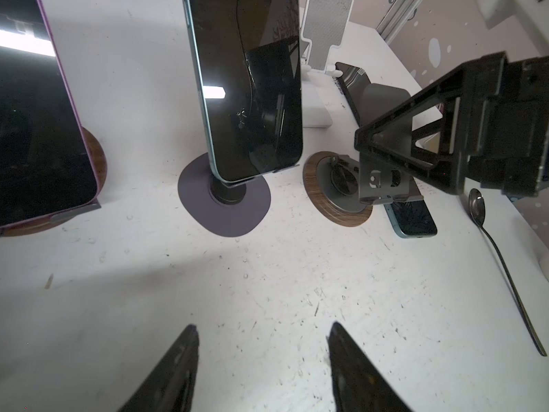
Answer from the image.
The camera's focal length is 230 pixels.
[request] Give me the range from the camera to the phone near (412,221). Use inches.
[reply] about 11.8in
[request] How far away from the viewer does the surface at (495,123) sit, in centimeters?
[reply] about 13.7cm
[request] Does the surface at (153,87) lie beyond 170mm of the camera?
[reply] yes
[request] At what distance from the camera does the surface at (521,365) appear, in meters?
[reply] about 0.276m
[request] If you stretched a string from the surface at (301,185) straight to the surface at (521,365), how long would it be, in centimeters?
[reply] about 30.8cm
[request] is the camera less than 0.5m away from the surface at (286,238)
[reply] yes
